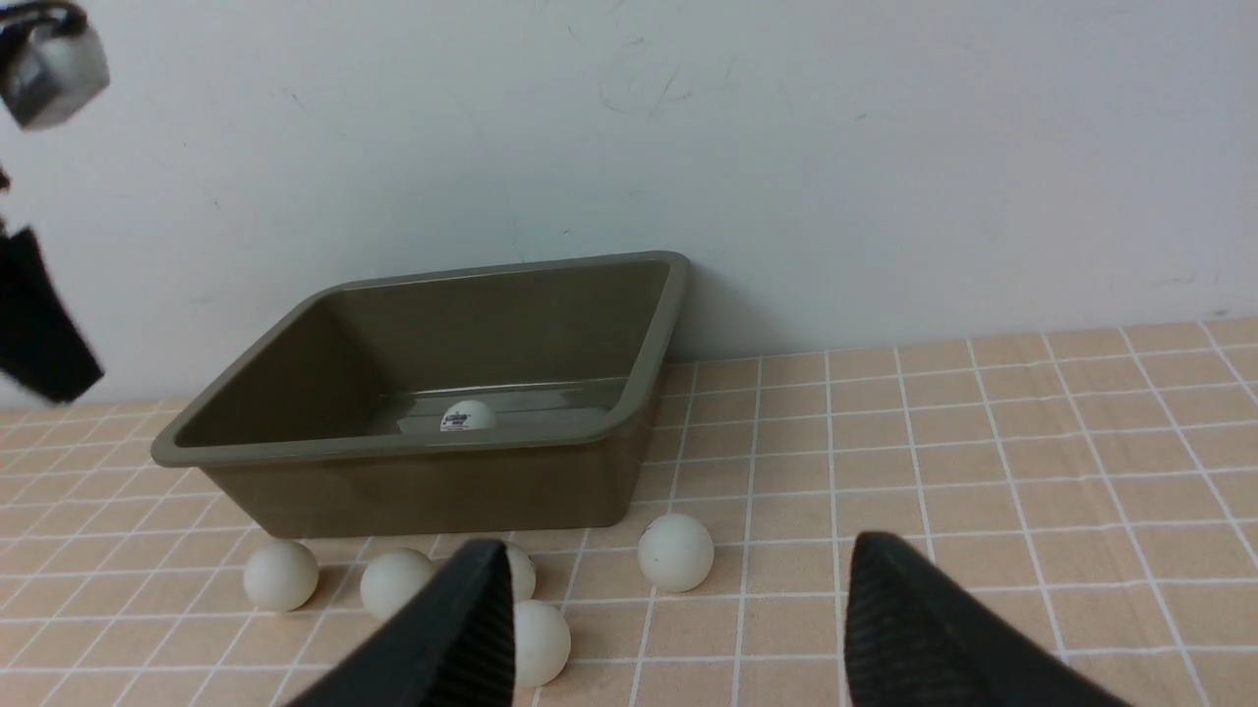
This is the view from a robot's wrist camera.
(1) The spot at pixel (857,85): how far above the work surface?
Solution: It's 7.3 inches up.
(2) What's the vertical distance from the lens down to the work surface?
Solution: The camera is at 13.2 inches.
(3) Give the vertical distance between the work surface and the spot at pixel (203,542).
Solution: It's 0.0 inches up.
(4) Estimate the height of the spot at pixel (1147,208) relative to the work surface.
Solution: It's 3.3 inches up.
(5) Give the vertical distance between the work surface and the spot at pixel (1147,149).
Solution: Its height is 4.8 inches.
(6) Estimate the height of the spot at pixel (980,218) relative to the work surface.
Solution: Its height is 3.5 inches.
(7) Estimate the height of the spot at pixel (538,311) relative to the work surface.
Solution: It's 2.4 inches up.
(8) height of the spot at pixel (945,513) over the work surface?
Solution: It's 0.0 inches up.
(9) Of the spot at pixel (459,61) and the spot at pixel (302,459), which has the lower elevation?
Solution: It's the spot at pixel (302,459).
